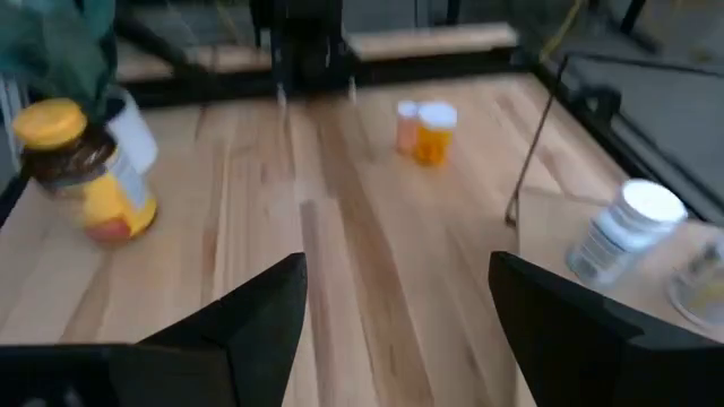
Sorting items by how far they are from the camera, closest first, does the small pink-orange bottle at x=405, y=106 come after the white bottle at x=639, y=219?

yes

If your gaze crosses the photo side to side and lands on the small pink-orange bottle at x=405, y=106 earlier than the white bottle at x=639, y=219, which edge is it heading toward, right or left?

right

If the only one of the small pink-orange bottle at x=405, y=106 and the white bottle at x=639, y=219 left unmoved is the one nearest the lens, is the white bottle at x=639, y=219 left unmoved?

yes

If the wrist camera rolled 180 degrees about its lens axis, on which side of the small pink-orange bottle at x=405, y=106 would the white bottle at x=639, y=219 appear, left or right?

left

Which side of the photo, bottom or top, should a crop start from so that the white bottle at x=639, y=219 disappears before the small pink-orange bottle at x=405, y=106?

bottom

